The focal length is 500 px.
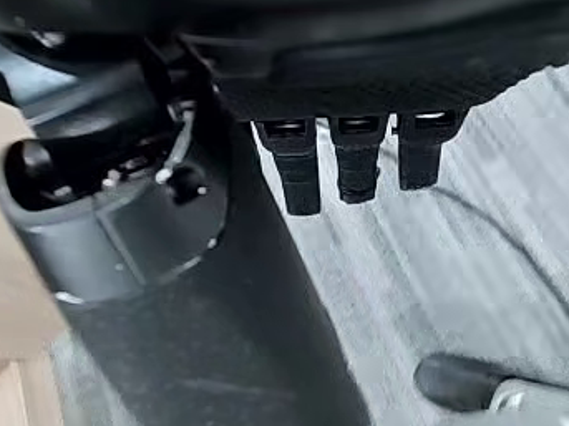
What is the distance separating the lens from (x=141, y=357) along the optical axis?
0.069 metres

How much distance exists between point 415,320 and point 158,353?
591 mm

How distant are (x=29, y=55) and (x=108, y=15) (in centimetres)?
1.5

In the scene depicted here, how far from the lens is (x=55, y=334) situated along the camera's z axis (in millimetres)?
678

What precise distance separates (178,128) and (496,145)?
25.33 inches

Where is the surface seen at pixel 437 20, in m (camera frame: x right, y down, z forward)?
(0.015, -0.018, 0.049)

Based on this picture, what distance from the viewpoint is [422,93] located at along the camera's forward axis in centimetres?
6.3

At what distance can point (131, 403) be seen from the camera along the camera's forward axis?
0.251 feet

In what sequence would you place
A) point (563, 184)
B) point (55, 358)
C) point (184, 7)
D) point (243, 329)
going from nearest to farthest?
point (184, 7) → point (243, 329) → point (563, 184) → point (55, 358)

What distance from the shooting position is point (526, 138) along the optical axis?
0.624 meters

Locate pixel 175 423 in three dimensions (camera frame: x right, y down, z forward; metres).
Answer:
(-0.017, 0.033, 0.077)

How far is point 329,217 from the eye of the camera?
69.6cm

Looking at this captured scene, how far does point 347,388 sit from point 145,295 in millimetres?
48

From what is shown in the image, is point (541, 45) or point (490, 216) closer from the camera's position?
point (541, 45)

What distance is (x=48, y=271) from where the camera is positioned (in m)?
0.062

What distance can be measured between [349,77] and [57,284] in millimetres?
43

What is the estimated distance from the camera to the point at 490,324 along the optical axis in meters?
0.589

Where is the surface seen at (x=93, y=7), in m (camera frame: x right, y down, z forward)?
(-0.018, -0.019, 0.049)

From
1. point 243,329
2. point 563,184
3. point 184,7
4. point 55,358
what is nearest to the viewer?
point 184,7

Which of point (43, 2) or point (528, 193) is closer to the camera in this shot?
point (43, 2)

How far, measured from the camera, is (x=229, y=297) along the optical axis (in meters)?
0.068

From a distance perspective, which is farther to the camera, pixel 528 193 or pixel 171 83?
pixel 528 193

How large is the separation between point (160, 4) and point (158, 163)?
1.9 centimetres
